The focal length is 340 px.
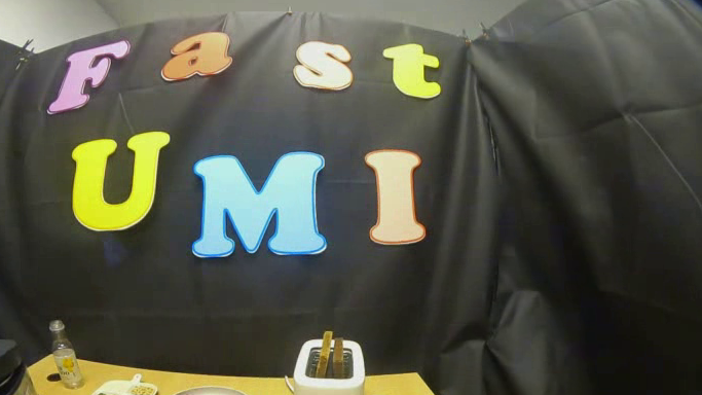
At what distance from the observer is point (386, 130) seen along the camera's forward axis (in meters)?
0.967

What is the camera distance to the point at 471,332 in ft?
2.734

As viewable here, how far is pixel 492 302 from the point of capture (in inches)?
33.45

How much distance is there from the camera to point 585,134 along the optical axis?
0.628 meters

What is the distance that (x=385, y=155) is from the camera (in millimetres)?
939

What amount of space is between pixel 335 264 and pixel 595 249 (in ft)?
2.157

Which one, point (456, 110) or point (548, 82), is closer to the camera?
point (548, 82)

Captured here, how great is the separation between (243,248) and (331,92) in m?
0.580

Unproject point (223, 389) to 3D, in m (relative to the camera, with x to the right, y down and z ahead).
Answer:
(-0.297, 0.481, 0.586)

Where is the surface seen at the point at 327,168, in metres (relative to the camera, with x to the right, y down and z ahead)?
(-0.064, -0.093, 0.905)

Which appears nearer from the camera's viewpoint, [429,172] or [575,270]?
[575,270]

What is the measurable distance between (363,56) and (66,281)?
122.6 centimetres

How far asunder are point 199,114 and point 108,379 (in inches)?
34.73

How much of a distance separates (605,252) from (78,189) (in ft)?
4.450

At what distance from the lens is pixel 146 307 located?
2.406 ft

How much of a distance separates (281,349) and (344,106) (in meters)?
0.812

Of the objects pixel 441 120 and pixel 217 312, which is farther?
pixel 441 120

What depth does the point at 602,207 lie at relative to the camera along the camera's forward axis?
0.566 metres

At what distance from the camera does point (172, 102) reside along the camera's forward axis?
84.2 cm

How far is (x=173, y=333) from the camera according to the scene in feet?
2.413

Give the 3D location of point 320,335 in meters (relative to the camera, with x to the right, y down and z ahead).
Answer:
(-0.083, 0.421, 0.812)
